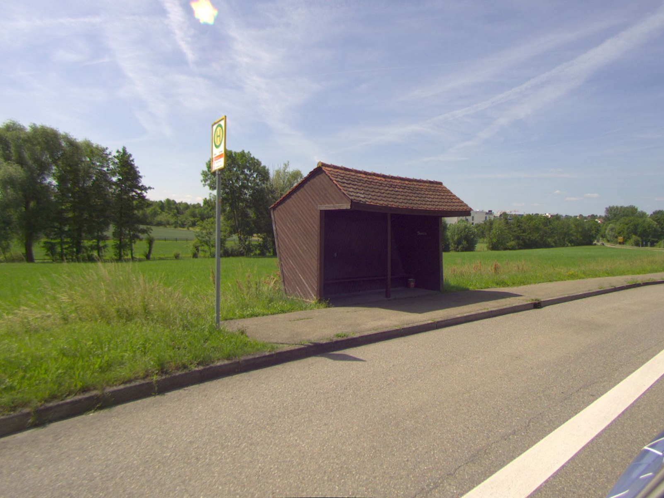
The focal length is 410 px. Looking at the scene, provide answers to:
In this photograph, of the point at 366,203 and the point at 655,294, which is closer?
the point at 366,203

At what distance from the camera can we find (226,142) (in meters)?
5.60

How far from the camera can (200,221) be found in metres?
73.4

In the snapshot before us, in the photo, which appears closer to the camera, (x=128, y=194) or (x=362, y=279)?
(x=362, y=279)

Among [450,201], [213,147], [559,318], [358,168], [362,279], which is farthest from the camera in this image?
[362,279]

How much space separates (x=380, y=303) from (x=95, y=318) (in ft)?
18.9

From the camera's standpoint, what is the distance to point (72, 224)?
5952 centimetres

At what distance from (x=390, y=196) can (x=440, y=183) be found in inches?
127

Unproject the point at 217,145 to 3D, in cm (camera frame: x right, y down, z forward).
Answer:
(-163, -143, 584)

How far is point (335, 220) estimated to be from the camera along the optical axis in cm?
1195

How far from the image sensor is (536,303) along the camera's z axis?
10.5 meters

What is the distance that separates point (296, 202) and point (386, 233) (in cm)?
432

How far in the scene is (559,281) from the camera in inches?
610

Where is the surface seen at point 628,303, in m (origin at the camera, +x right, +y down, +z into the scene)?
(7.75, 1.38, 10.87)

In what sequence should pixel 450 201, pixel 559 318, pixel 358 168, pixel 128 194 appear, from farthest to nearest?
pixel 128 194
pixel 450 201
pixel 358 168
pixel 559 318

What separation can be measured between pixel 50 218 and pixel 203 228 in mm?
22105

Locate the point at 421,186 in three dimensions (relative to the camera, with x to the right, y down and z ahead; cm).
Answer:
(240, -160, 1109)

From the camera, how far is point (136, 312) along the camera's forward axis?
619cm

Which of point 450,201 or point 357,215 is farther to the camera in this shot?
point 357,215

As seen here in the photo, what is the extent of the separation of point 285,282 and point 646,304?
30.6 ft

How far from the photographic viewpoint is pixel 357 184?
9.21 meters

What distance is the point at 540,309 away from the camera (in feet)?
32.2

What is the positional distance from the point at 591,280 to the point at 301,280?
1241 cm
